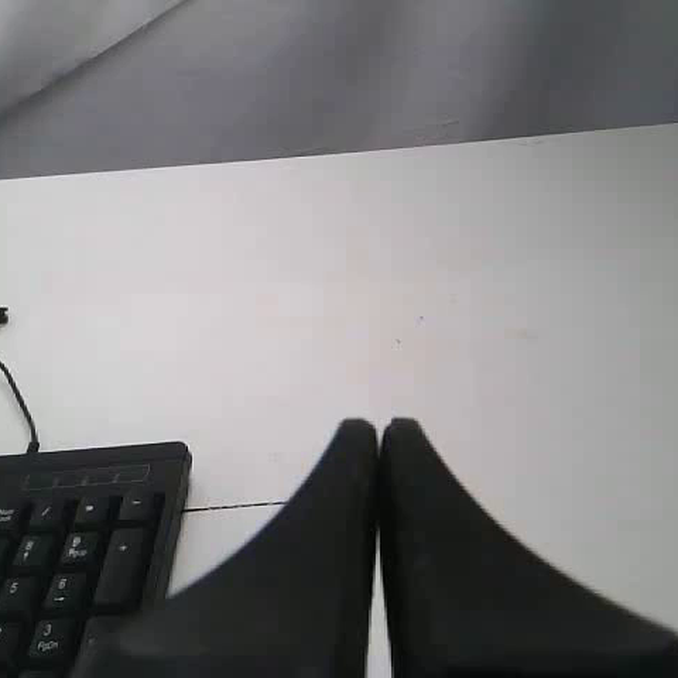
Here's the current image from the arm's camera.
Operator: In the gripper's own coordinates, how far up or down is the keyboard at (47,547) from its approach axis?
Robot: Down: 12.0 centimeters
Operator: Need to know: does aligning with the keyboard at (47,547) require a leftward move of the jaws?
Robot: Yep
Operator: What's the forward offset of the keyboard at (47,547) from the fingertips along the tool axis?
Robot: 13.9 centimeters
